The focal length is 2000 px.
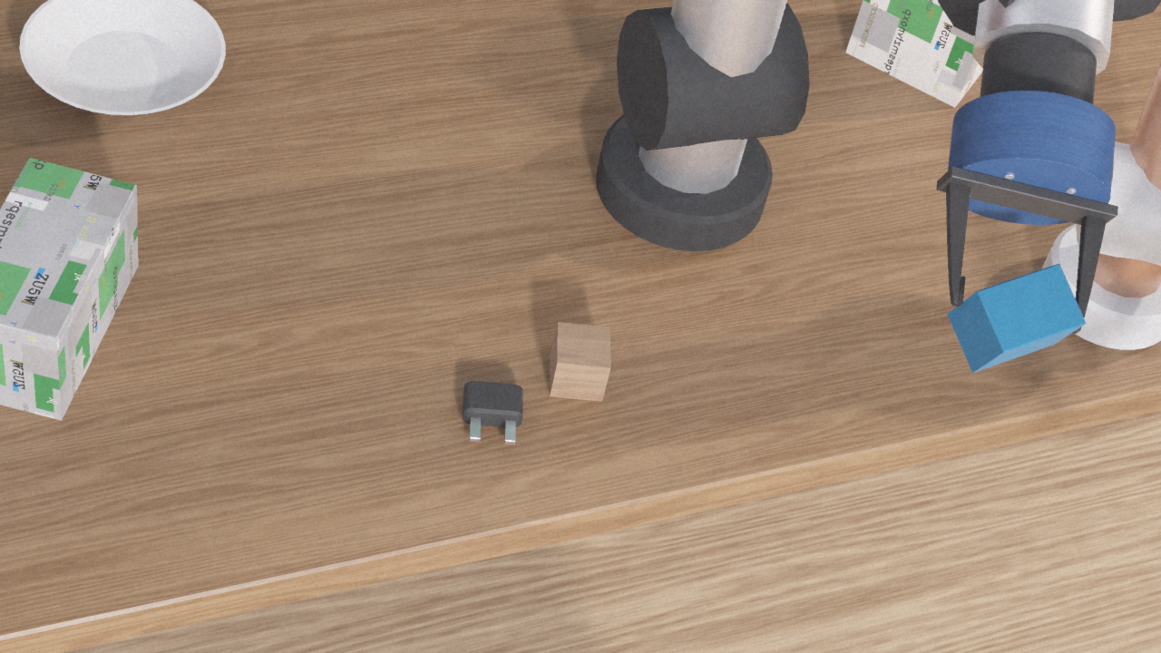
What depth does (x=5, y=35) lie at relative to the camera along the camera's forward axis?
4.706 feet

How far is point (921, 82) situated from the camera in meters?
1.546

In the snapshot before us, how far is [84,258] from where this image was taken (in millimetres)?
1206

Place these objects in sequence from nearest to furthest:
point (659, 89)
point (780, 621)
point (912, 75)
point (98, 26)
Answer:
1. point (659, 89)
2. point (98, 26)
3. point (912, 75)
4. point (780, 621)

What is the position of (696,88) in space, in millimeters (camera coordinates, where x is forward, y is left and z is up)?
(1300, -75, 154)

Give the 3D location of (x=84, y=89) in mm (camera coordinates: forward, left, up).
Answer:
(1405, 347, 166)

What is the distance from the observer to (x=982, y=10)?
1070 mm

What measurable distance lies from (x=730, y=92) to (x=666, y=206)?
104 millimetres

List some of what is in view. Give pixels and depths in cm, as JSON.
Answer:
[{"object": "block", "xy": [580, 362], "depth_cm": 127.0}, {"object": "plate", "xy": [122, 53], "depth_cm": 143.5}]

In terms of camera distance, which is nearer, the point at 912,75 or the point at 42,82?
the point at 42,82

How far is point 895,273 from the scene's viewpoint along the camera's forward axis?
55.72 inches

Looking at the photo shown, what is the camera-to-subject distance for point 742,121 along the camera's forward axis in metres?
1.327

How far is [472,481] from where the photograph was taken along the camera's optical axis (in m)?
1.238

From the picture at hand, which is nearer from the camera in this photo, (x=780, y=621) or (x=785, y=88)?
(x=785, y=88)

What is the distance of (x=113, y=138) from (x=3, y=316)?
250 mm

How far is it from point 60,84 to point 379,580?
442 millimetres

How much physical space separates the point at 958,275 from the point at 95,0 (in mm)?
721

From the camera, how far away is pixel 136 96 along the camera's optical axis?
1.409m
